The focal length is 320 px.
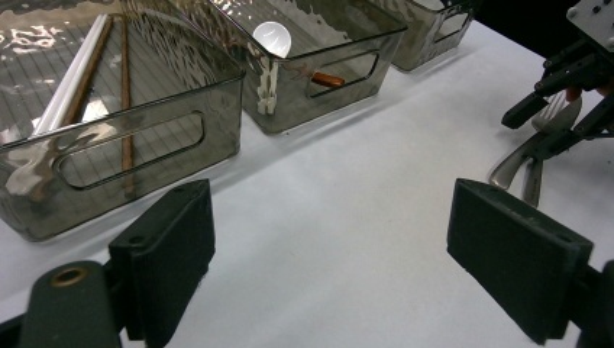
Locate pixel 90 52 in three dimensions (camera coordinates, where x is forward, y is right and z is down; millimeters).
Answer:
(299, -208, -116)

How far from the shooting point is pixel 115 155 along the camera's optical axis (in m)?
0.236

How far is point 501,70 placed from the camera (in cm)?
44.8

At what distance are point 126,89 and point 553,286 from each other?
0.320 meters

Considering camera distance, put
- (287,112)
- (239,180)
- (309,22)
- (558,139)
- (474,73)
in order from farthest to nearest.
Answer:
1. (474,73)
2. (309,22)
3. (558,139)
4. (287,112)
5. (239,180)

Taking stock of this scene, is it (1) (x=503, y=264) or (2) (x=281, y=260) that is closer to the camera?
(1) (x=503, y=264)

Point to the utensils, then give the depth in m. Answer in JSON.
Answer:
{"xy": [519, 164], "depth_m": 0.310}

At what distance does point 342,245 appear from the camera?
0.744 ft

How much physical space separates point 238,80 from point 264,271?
0.125 m

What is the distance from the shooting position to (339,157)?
28.1 centimetres

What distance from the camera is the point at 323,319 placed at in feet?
0.631

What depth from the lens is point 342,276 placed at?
21.2 cm

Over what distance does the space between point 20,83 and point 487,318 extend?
0.412m

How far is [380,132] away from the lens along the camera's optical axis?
312mm

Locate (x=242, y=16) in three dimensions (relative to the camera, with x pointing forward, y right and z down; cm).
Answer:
(40.8, -8.4, -20.5)

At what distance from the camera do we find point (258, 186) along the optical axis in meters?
0.246

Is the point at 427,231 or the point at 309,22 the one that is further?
the point at 309,22

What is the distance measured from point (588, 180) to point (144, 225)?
16.32 inches
